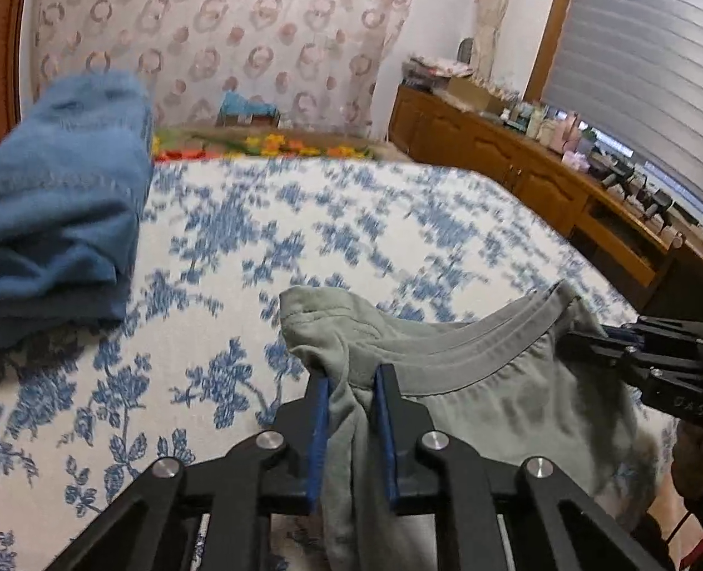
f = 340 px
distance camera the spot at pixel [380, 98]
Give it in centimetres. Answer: 205.9 centimetres or so.
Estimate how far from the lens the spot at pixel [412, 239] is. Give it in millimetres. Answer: It's about 317 millimetres away.
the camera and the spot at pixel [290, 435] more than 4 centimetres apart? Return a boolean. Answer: True
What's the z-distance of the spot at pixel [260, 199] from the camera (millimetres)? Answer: 311 millimetres.
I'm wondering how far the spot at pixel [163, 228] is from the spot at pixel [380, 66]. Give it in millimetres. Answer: About 2158 millimetres.
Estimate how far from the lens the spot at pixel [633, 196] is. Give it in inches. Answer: 42.7 inches from the camera.
